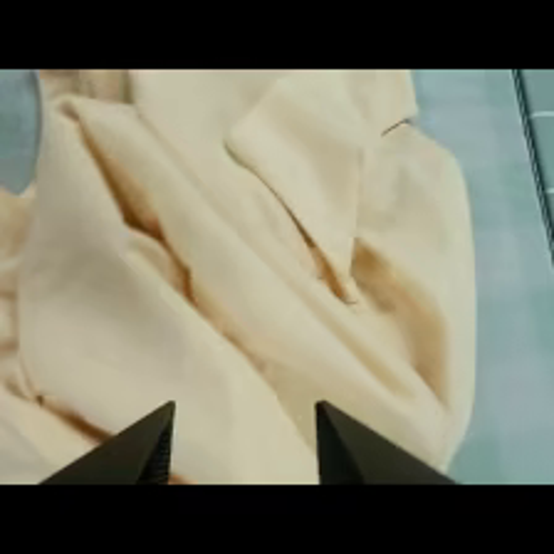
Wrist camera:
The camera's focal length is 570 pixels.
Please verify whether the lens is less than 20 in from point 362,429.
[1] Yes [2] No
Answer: 1
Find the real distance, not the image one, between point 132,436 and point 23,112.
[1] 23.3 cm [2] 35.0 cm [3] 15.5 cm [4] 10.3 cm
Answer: 1
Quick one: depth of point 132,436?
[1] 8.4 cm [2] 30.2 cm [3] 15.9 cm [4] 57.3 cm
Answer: 3
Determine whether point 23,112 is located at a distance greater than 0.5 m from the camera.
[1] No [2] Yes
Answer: 1
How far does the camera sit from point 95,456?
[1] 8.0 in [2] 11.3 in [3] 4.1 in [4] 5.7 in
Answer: 4
